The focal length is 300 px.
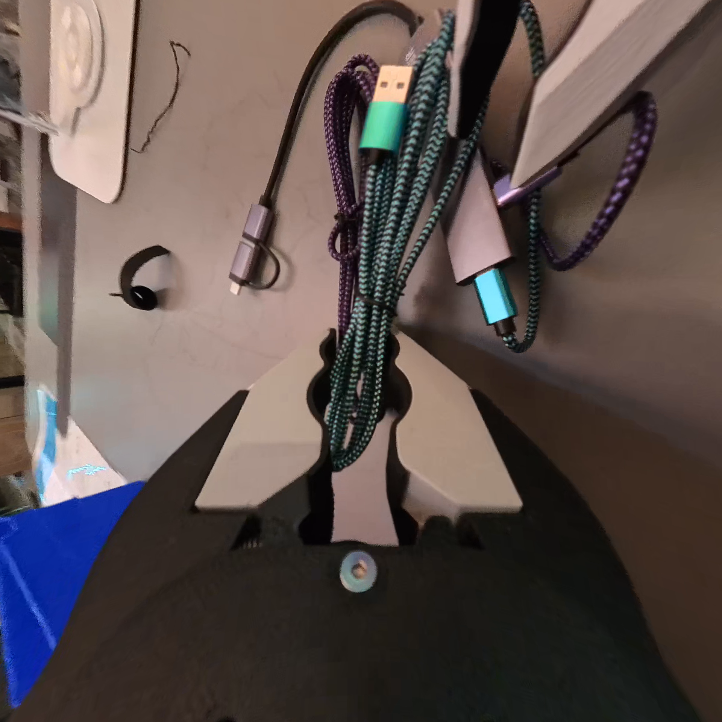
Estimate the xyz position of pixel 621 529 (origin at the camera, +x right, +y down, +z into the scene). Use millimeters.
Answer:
(98, 63, 114)

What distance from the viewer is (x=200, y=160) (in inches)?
8.45

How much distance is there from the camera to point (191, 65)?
0.21 meters

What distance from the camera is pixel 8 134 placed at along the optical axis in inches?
97.72

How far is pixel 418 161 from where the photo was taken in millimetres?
107

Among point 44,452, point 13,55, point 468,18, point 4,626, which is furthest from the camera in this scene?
point 13,55

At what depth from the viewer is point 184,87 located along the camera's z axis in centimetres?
21.4

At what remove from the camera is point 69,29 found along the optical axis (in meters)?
0.27

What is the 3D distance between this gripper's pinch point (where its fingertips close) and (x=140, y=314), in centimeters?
24.7

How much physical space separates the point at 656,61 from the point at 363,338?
0.313 feet

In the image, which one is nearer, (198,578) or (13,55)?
(198,578)

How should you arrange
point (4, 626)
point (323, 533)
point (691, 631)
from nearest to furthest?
point (691, 631) < point (323, 533) < point (4, 626)

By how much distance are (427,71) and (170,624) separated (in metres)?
0.15

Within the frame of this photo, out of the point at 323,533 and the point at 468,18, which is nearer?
the point at 468,18

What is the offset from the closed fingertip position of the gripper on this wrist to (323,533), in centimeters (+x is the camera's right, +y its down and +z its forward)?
(-2.4, 12.3, 3.7)

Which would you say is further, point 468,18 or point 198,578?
point 468,18

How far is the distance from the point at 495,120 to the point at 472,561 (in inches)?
5.89

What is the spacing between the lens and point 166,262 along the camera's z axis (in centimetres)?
25.2

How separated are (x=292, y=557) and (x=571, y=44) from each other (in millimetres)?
112

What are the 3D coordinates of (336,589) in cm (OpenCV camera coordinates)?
(-0.4, 3.6, 4.7)

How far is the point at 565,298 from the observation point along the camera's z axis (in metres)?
0.12

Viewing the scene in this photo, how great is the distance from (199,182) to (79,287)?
251mm

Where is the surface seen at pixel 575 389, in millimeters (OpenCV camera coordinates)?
(83, 11, 116)

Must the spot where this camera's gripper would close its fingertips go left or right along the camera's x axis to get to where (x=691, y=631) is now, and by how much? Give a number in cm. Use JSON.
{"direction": "right", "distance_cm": 11.6}

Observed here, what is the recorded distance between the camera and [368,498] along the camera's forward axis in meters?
0.17

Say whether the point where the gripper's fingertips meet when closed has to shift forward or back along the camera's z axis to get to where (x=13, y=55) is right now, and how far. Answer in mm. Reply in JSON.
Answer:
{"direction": "forward", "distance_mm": 1334}

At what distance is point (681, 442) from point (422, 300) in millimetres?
106
